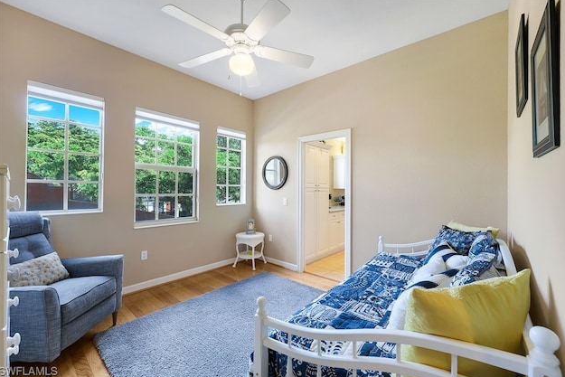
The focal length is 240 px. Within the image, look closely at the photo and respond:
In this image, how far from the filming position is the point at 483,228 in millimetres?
2072

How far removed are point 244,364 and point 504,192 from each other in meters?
2.60

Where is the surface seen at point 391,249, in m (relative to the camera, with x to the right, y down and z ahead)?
(1.22, 0.69, 2.68)

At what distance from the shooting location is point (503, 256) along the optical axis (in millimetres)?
1388

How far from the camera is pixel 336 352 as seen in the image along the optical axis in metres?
1.05

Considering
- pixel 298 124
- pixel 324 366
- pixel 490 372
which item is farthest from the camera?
pixel 298 124

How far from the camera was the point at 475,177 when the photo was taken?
226 cm

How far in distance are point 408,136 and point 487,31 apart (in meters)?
1.09

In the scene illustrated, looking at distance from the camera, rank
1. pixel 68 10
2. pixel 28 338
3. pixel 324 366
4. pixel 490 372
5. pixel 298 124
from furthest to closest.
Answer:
1. pixel 298 124
2. pixel 68 10
3. pixel 28 338
4. pixel 324 366
5. pixel 490 372

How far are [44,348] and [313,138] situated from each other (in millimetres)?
3274

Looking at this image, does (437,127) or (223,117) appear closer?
(437,127)

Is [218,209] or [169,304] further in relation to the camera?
[218,209]

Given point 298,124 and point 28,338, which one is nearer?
point 28,338

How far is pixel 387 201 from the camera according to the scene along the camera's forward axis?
2791mm

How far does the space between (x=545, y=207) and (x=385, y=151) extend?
1.96m

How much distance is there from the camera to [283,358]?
1097 mm

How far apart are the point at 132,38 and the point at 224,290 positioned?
299cm

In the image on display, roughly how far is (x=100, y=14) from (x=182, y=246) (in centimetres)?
266

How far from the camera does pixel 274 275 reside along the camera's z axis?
3.48 m

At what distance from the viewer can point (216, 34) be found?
1.70 metres

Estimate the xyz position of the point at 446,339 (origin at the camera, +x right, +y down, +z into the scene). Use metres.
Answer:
(0.51, 0.47, 0.75)

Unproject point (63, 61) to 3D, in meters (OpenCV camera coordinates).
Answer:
(-2.16, -1.26, 2.41)

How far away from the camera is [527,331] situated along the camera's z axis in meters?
0.82
